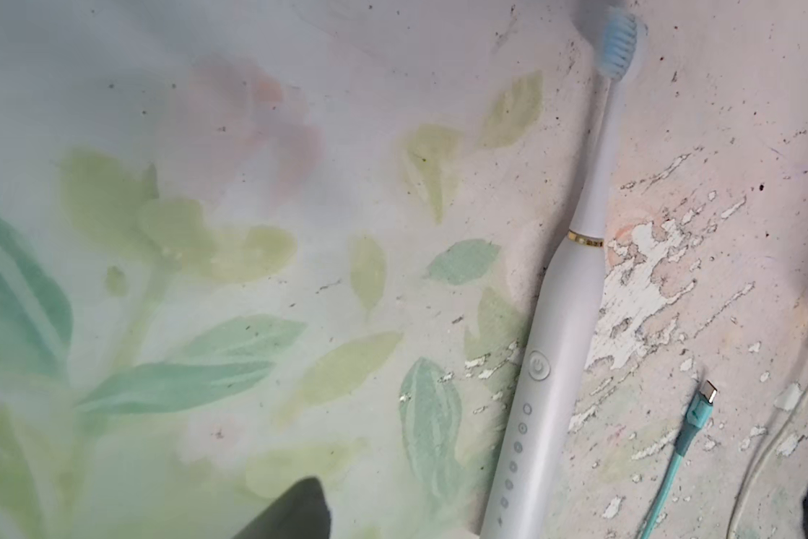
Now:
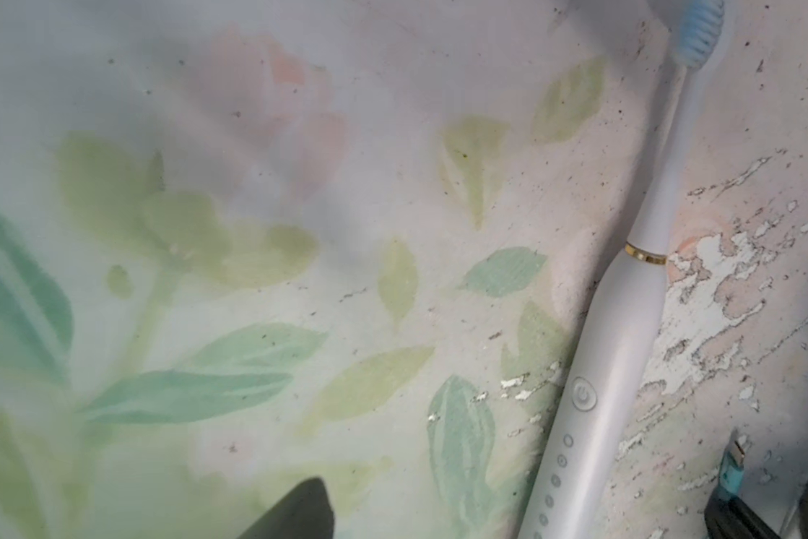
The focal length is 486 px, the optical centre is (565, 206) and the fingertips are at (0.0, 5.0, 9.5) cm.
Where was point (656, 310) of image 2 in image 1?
[597, 289]
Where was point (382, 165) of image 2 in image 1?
[351, 170]
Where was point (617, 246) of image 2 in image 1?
[561, 234]
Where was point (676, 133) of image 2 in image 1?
[604, 134]
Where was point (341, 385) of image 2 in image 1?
[319, 371]
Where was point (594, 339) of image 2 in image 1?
[545, 318]
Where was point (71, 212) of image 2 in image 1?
[73, 220]
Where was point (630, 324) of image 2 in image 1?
[575, 302]
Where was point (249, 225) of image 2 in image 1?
[234, 227]
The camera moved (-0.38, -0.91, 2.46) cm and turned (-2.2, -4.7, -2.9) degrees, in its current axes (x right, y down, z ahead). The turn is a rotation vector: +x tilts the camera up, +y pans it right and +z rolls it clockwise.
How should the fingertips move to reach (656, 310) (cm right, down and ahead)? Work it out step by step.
Match in image 1: (597, 289)
Lens distortion: small
Corrected for the turn = (597, 289) rotated by (2.2, 4.7, 2.9) degrees = (633, 273)
Parallax in y = 273 - 310 = -37 px
Pixels from centre = 273 - 206 = 67 px
Depth = (focal length · move down - pixels from centre · move ahead) / parallax = (486 · (-0.91) - 67 · 2.46) / (-37) = (-442.26 - 164.82) / (-37) = -607.08 / (-37) = 16.4 cm
Right of the camera ≈ 3.1 cm
Down from the camera ≈ 3.3 cm
From the fingertips = (right, down, depth) - fingertips = (3.1, 3.3, 16.4) - (0.0, 5.0, 9.5) = (3.1, -1.7, 6.9) cm
Between the fingers? no
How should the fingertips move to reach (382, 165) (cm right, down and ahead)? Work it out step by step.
Match in image 1: (351, 170)
Lens distortion: small
Corrected for the turn = (351, 170) rotated by (2.2, 4.7, 2.9) degrees = (399, 143)
Parallax in y = 143 - 165 = -22 px
Pixels from centre = 143 - 206 = -63 px
Depth = (focal length · move down - pixels from centre · move ahead) / parallax = (486 · (-0.91) - (-63) · 2.46) / (-22) = (-442.26 - (-154.98)) / (-22) = -287.28 / (-22) = 13.1 cm
Right of the camera = (x - centre x) · depth / focal length = (382 - 565) · 13.1 / 486 = -4.9 cm
Down from the camera = (y - centre y) · depth / focal length = (165 - 206) · 13.1 / 486 = -1.1 cm
From the fingertips = (right, down, depth) - fingertips = (-4.9, -1.1, 13.1) - (0.0, 5.0, 9.5) = (-4.9, -6.1, 3.6) cm
Between the fingers? no
